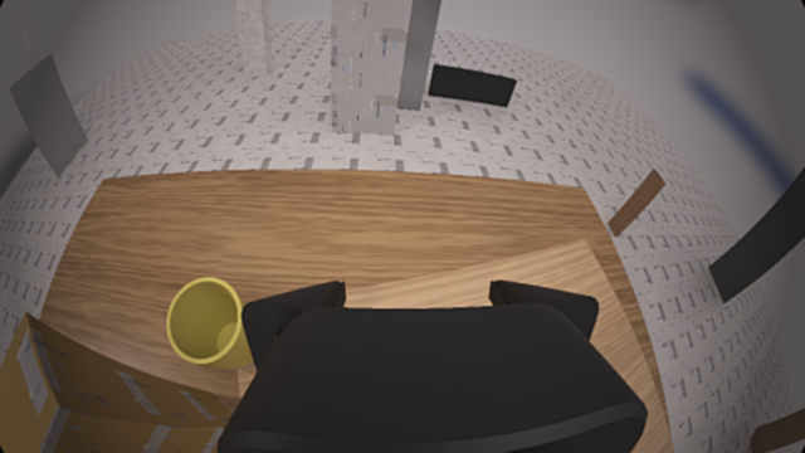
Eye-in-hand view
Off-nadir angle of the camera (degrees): 38 degrees
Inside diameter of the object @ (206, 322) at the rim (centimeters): 8 centimetres
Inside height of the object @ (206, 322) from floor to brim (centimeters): 8 centimetres
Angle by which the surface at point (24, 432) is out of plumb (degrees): 90 degrees
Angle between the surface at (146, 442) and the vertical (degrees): 0 degrees
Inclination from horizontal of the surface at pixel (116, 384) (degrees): 90 degrees
